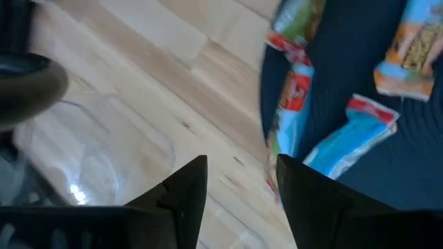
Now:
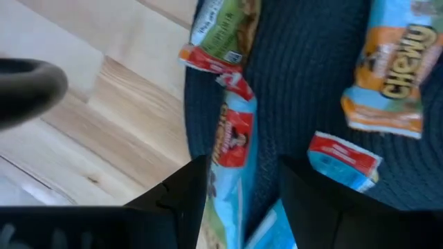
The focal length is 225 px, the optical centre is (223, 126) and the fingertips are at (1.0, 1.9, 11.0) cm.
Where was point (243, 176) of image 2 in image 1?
[299, 120]
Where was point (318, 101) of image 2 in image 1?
[357, 72]
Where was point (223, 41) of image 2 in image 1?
[295, 30]
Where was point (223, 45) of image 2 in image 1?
[295, 32]
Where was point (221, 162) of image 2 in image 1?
[285, 107]
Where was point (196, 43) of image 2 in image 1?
[277, 30]
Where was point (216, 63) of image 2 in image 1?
[289, 45]
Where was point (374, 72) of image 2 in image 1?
[398, 52]
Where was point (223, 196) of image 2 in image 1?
[284, 130]
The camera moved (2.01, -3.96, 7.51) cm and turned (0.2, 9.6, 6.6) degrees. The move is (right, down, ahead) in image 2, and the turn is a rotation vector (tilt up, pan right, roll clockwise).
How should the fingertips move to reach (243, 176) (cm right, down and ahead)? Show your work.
Match in image 1: (299, 120)
Lens distortion: small
With the camera's turn undone = (299, 120) rotated by (-0.2, -9.6, -6.6) degrees = (258, 115)
Parallax in y = 115 - 176 = -61 px
Pixels from centre = 115 - 126 = -11 px
Depth = (focal length * move down - pixels from centre * move ahead) / parallax = (225 * (-3.96) - (-11) * 7.51) / (-61) = (-891 - (-82.61)) / (-61) = -808.39 / (-61) = 13.3 cm
Right of the camera = (x - centre x) * depth / focal length = (243 - 223) * 13.3 / 225 = 1.2 cm
Down from the camera = (y - centre y) * depth / focal length = (176 - 126) * 13.3 / 225 = 3.0 cm
From the fingertips = (right, down, depth) - fingertips = (1.2, 3.0, 13.3) - (1.0, 1.9, 11.0) = (0.2, 1.1, 2.3) cm
Would closing now pinch that exact spot? no
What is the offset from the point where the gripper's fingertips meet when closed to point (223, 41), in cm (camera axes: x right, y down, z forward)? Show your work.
Match in image 1: (295, 30)
Lens distortion: small, but there's too little parallax to triangulate reliably
Depth: about 12.5 cm
Right of the camera = (x - centre x) * depth / focal length = (223 - 223) * 12.5 / 225 = 0.0 cm
Down from the camera = (y - centre y) * depth / focal length = (41 - 126) * 12.5 / 225 = -4.7 cm
From the fingertips = (right, down, depth) - fingertips = (0.0, -4.7, 12.5) - (1.0, 1.9, 11.0) = (-1.0, -6.6, 1.5) cm
Would closing now pinch that exact spot? no
